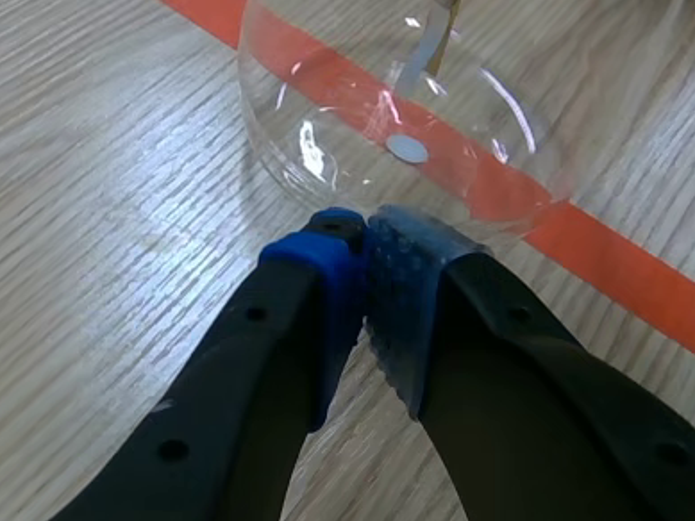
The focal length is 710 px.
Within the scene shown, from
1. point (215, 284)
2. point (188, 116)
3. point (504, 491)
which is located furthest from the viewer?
point (188, 116)

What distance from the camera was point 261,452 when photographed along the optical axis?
0.081m

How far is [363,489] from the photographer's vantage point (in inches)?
5.87

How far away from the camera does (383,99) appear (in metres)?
0.196

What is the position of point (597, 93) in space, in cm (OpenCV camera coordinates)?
(7.8, -5.2, 21.9)

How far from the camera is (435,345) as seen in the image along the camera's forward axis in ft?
0.361

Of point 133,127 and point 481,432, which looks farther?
point 133,127

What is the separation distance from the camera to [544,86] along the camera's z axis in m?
0.215

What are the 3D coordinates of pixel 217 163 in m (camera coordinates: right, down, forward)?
(-0.035, -0.026, 0.185)

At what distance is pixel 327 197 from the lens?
177 millimetres

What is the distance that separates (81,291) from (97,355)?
0.055 ft

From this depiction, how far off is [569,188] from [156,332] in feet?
0.385

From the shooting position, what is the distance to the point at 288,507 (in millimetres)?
145

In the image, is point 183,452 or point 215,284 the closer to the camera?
point 183,452

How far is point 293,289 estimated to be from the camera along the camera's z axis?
0.100 meters

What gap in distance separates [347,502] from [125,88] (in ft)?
0.411

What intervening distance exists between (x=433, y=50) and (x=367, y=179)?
2.18 inches

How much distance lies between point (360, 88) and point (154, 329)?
0.088 m

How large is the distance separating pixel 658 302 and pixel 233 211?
0.362ft

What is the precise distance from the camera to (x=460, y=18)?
0.221 meters

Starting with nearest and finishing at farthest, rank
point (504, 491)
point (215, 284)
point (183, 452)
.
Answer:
point (183, 452) → point (504, 491) → point (215, 284)

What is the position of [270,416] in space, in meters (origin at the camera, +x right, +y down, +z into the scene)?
(-0.009, 0.018, 0.084)

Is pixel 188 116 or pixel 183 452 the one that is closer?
pixel 183 452
